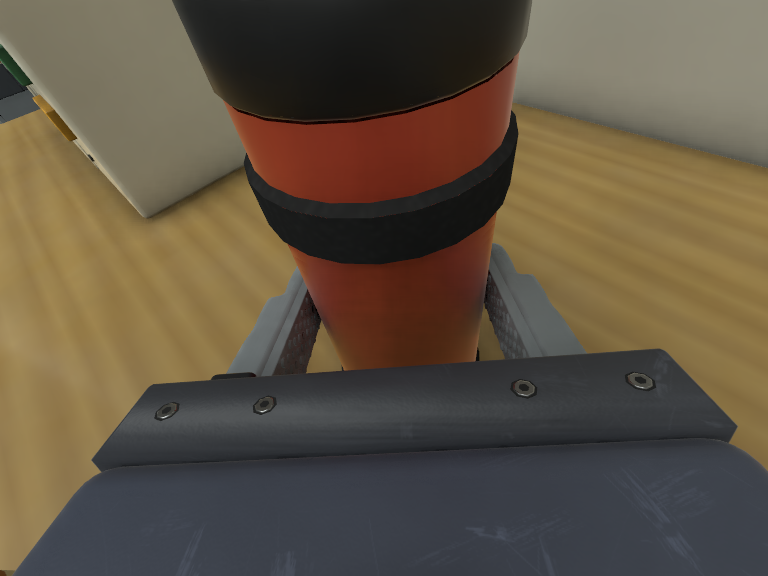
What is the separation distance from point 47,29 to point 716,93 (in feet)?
1.609

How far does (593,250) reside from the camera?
259 mm

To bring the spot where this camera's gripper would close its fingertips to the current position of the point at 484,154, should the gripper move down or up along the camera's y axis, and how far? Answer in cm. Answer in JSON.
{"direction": "up", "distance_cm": 2.2}

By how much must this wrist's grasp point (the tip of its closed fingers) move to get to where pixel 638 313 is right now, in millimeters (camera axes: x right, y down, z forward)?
(149, 23, 59)

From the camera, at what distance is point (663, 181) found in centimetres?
29.5

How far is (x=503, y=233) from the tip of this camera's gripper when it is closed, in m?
0.149

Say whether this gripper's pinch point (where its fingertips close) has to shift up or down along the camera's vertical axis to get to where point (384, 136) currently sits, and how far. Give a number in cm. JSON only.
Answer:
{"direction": "up", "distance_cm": 2.0}

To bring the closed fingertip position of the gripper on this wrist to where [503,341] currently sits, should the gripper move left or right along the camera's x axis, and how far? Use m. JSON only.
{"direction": "right", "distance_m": 0.033}

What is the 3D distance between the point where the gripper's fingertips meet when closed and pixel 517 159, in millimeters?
239

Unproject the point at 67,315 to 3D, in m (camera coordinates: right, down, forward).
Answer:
(-0.246, 0.021, 0.283)

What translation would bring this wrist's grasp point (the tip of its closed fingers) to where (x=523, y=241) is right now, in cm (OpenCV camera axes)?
(9.7, -2.8, 10.9)

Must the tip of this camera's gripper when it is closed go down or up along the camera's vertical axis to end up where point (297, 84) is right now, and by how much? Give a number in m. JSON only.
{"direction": "up", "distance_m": 0.025}

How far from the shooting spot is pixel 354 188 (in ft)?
0.241

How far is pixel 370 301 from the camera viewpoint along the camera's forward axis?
0.103 m

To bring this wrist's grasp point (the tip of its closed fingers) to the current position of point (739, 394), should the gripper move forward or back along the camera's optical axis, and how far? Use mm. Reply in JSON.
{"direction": "forward", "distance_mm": 23}

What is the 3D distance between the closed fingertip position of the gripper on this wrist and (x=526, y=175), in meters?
0.219

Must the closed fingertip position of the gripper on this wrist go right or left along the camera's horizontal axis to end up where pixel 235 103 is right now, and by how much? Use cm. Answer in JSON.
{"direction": "left", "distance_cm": 3.5}

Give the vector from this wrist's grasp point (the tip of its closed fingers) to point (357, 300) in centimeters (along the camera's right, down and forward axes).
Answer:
(-1.4, 1.1, -6.0)

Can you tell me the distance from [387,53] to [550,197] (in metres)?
0.284

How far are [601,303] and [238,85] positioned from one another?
23.7cm
